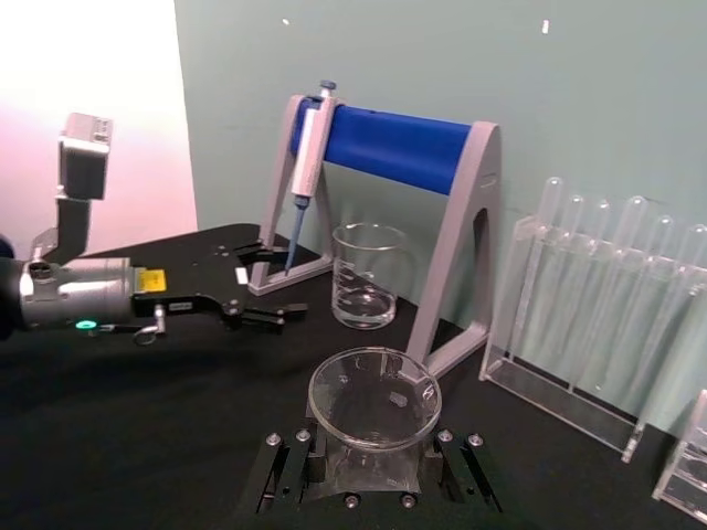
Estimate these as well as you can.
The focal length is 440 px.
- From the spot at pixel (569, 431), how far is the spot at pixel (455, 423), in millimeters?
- 109 mm.
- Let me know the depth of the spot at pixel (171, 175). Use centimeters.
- 102.0 cm.
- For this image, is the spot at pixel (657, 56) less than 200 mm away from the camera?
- No.
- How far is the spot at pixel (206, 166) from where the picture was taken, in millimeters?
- 992 mm.
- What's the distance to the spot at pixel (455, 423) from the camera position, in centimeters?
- 42.1 cm.
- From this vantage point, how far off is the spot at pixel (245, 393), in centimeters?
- 44.0 cm.
